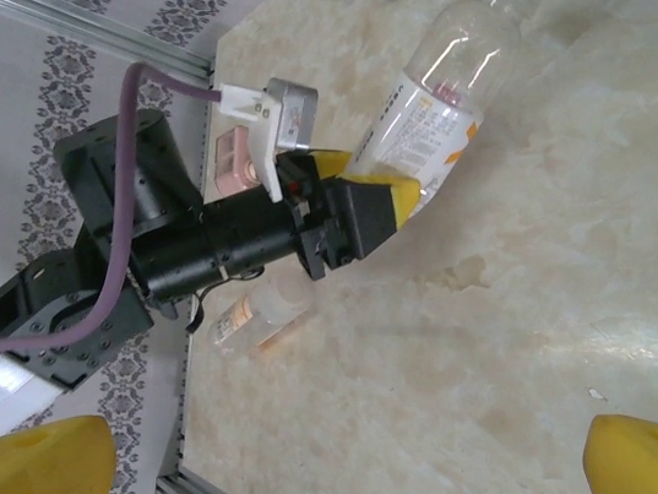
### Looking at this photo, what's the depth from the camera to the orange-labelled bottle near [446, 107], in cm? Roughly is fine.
32 cm

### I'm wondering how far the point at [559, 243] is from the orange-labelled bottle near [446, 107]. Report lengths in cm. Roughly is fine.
12 cm

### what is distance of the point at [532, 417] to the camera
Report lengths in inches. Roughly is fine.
13 in

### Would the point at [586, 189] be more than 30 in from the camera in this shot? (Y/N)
N

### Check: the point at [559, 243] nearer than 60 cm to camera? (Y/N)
Y

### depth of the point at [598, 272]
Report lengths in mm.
306 mm

